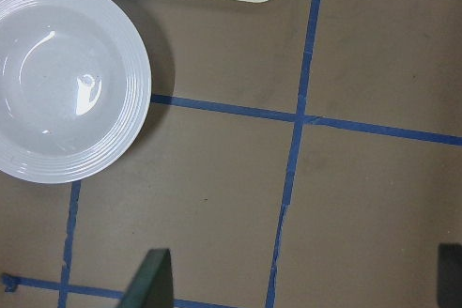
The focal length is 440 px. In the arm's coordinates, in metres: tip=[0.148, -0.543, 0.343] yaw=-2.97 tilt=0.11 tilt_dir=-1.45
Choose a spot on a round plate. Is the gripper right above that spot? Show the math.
Round plate: at (59, 70)
Where the gripper would land: (280, 148)
Gap right in the image ≈ -0.247 m
Gap up in the image ≈ 0.096 m
Image right, in the arm's axes = (cos(yaw), sin(yaw)) = (cos(-2.97), sin(-2.97)) = (-0.985, -0.171)
Image up, in the arm's axes = (-sin(yaw), cos(yaw)) = (0.171, -0.985)
Move = gap right · image right + gap up · image up = -0.247 · (-0.985, -0.171) + 0.096 · (0.171, -0.985) = (0.260, -0.052) m
New position = tip + move = (0.148, -0.543) + (0.260, -0.052) = (0.408, -0.595) m
Length of the move = √(0.260² + (-0.052)²) = 0.265 m
Lined up (within 0.02 m)? 0.265 ≥ 0.02, so no
